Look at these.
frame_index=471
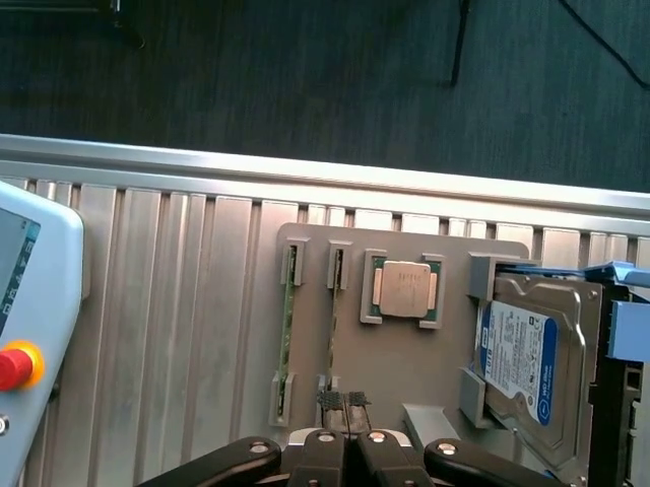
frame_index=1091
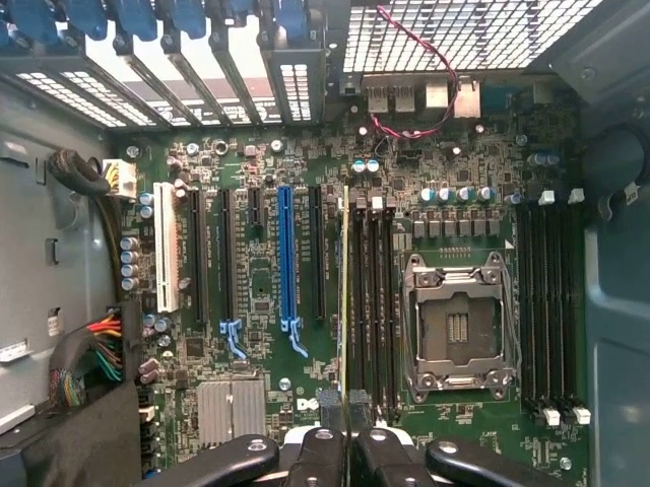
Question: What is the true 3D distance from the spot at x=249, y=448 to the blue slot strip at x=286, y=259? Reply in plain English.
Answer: ~19.0 cm

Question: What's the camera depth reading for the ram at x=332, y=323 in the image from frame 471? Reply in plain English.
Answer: Somewhere near 32.3 cm.

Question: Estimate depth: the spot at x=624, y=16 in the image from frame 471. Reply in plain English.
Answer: I'd estimate 121.6 cm.

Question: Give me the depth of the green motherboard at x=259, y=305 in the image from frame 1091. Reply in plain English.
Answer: Roughly 27.6 cm from the viewpoint.

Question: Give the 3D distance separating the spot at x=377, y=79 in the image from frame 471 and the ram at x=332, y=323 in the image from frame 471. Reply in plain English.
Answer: Around 105.4 cm, point to point.

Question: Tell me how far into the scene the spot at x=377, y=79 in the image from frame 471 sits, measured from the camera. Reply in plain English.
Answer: Depth: 119.7 cm.

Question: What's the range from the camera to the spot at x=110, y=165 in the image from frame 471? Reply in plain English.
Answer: Close to 34.7 cm.

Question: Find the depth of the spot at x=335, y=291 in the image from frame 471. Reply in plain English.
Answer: That's 30.6 cm.

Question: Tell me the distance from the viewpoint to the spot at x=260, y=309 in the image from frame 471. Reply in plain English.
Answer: Around 33.8 cm.

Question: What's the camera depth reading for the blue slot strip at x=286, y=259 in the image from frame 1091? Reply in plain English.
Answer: The camera is 27.2 cm from the blue slot strip at x=286, y=259 in the image from frame 1091.

